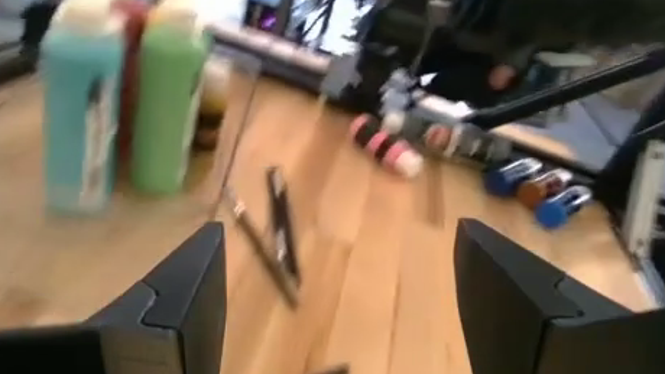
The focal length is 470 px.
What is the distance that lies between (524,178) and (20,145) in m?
0.562

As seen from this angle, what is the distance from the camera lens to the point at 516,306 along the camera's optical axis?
7.7 centimetres

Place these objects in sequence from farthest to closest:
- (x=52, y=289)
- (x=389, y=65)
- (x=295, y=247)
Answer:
(x=389, y=65) → (x=295, y=247) → (x=52, y=289)

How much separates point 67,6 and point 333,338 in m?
0.296

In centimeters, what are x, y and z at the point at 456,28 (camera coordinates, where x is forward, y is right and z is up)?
(39.7, 10.3, 13.3)

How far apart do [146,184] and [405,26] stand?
38.5cm

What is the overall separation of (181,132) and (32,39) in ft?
1.160

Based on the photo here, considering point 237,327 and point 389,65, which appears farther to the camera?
point 389,65

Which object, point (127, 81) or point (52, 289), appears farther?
point (127, 81)

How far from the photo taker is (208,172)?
1.493 ft

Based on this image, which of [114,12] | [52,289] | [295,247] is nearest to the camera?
[52,289]

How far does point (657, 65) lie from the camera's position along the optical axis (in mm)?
585

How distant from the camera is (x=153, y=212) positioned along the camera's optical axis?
384 millimetres

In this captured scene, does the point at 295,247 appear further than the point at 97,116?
Yes

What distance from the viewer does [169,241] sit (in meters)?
0.361

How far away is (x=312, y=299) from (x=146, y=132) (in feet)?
0.613

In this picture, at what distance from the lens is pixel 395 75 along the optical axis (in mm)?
665

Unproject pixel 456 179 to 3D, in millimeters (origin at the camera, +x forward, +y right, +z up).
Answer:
(605, 153, 10)

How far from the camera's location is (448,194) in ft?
1.870

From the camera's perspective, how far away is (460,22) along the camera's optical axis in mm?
392

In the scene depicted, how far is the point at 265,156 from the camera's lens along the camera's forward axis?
511 mm

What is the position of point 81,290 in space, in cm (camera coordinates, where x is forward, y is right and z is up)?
(30.1, -16.8, -7.0)

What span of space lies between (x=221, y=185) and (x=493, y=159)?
0.367 meters
